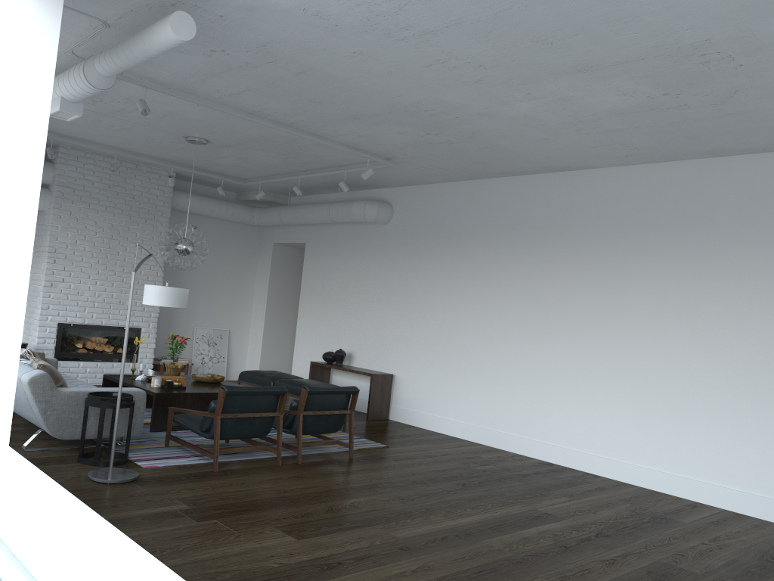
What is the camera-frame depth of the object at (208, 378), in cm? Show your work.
Edges: (192, 377), (225, 377)
Actual size parallel to the image plane ≈ 39.2 cm
Apparent size = 225 - 192 = 33 px
Focal length ≈ 670 px
Depth = focal length × actual size / apparent size = 670 × 39.2 / 33 = 795.9 cm
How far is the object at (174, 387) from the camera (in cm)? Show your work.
Edges: (163, 388), (186, 388)
Actual size parallel to the image plane ≈ 24.6 cm
Apparent size = 186 - 163 = 23 px
Depth = focal length × actual size / apparent size = 670 × 24.6 / 23 = 716.6 cm
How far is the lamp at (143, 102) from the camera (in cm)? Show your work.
Edges: (145, 88), (149, 114)
Actual size parallel to the image plane ≈ 22.9 cm
Apparent size = √((149 - 145)² + (114 - 88)²) = 26 px
Depth = focal length × actual size / apparent size = 670 × 22.9 / 26 = 590.1 cm
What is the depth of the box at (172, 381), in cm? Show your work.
Edges: (161, 379), (186, 380)
Actual size parallel to the image plane ≈ 27.0 cm
Apparent size = √((186 - 161)² + (380 - 379)²) = 25 px
Depth = focal length × actual size / apparent size = 670 × 27.0 / 25 = 723.6 cm
